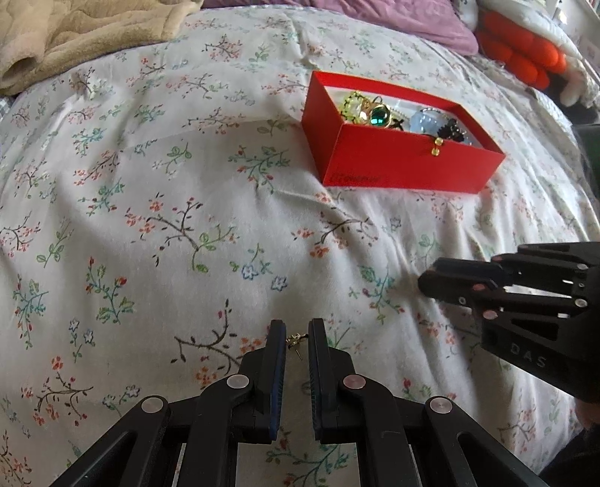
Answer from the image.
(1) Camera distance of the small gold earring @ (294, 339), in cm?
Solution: 14.1 centimetres
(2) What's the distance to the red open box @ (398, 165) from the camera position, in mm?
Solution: 198 millimetres
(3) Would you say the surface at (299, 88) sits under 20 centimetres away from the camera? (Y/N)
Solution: N
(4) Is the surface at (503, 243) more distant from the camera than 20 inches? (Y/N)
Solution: N
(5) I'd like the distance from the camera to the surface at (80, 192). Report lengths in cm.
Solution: 17.7 centimetres
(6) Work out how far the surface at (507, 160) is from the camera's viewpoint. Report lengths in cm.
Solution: 30.2 centimetres
